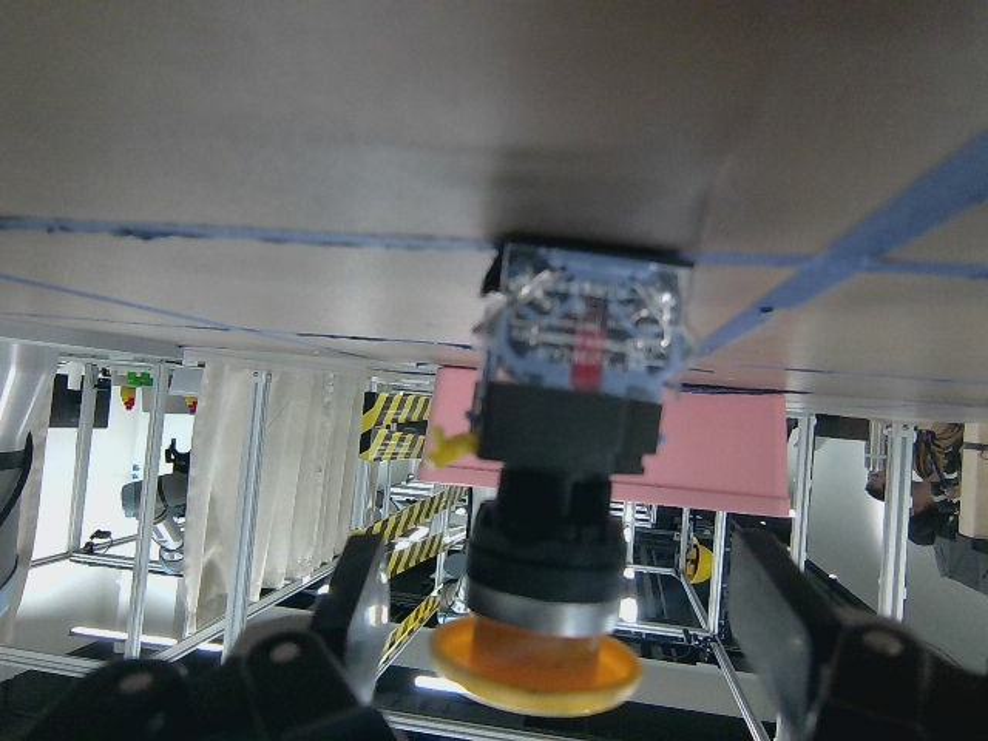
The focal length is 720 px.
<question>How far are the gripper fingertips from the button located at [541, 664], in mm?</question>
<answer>34 mm.</answer>
